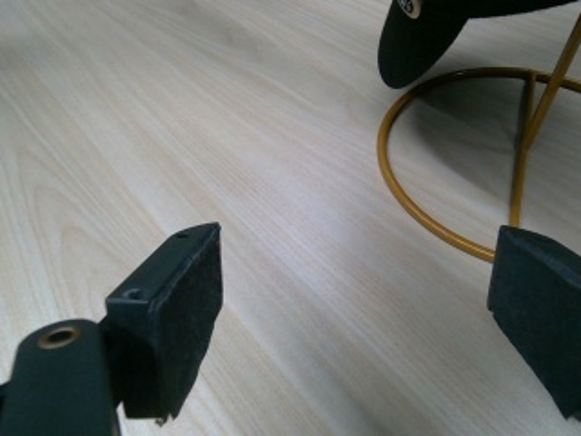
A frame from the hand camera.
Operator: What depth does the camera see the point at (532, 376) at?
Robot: Looks like 13.9 centimetres.
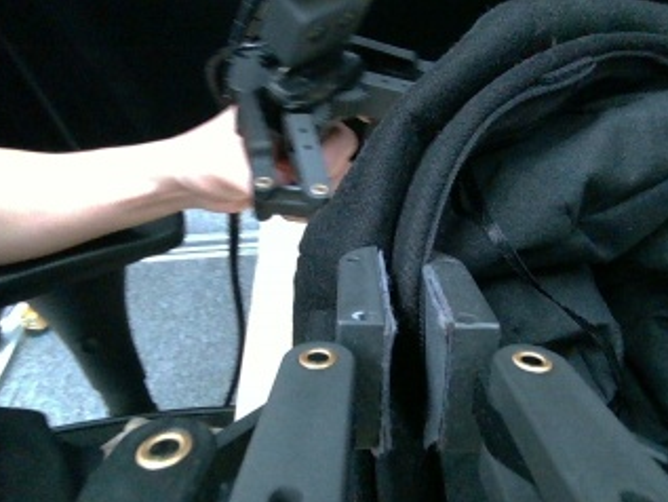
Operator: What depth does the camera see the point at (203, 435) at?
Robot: Looks like 5.9 centimetres.
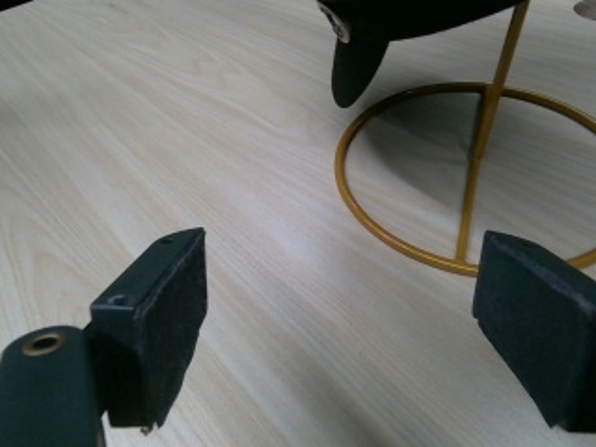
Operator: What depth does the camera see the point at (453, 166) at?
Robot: Looks like 23.1 centimetres.
